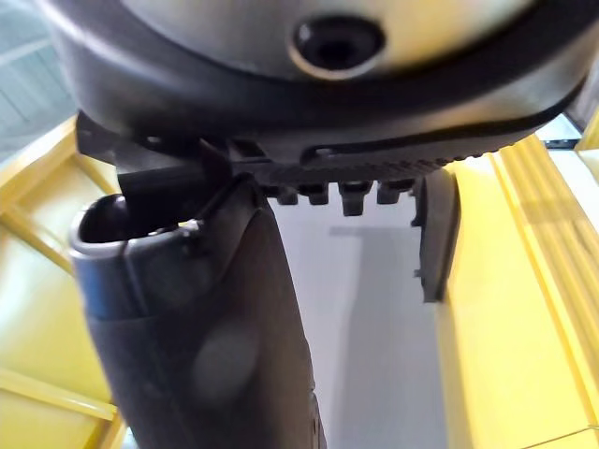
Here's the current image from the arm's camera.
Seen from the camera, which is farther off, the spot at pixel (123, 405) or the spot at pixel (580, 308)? the spot at pixel (580, 308)
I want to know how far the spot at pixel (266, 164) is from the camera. 3.1 in
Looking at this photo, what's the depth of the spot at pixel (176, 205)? 2.7 in
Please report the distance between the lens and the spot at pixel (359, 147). 2.5 in
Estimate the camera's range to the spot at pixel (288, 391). 3.1 in
